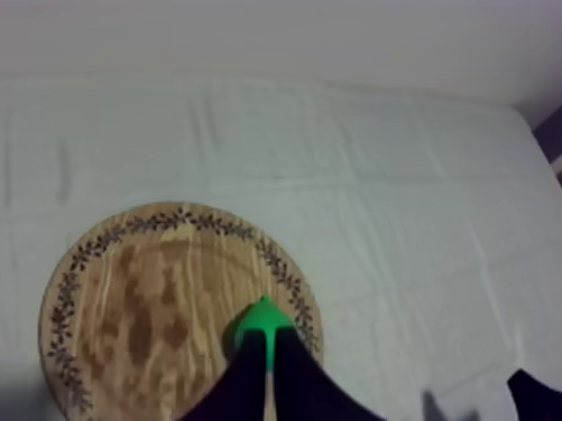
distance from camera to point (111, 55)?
Close to 56.4cm.
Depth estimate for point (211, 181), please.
About 59.4cm from the camera.
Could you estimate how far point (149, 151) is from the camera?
58.6cm.
